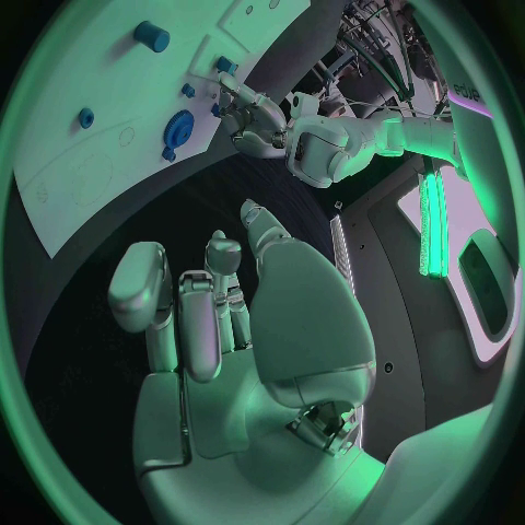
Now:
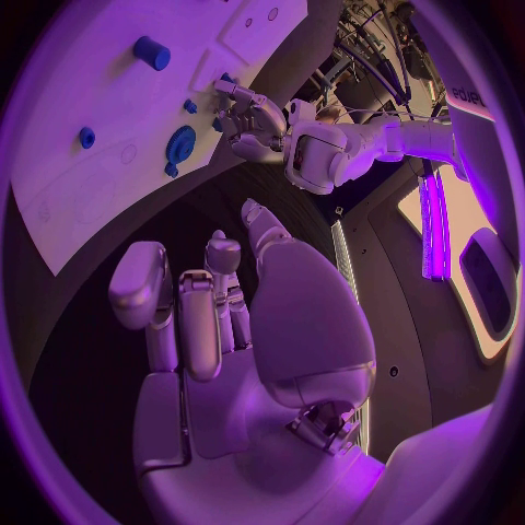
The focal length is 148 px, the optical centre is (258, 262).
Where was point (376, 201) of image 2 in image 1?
[376, 198]
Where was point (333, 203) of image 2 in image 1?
[332, 198]
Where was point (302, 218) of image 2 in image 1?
[301, 210]
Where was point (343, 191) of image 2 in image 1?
[343, 186]
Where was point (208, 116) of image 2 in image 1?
[207, 101]
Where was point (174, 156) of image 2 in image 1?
[172, 141]
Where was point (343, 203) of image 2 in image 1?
[343, 198]
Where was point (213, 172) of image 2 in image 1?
[212, 159]
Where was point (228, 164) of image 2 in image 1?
[227, 152]
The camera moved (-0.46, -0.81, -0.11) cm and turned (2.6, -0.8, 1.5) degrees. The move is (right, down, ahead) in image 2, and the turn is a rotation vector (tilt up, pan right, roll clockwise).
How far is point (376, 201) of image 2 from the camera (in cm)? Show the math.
Same point in image 1: (376, 198)
Lens distortion: too large to triangulate
Depth by eye ≈ 215.6 cm
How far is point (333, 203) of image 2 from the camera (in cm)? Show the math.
Same point in image 1: (332, 198)
Lens distortion: too large to triangulate
Depth by eye ≈ 290.7 cm
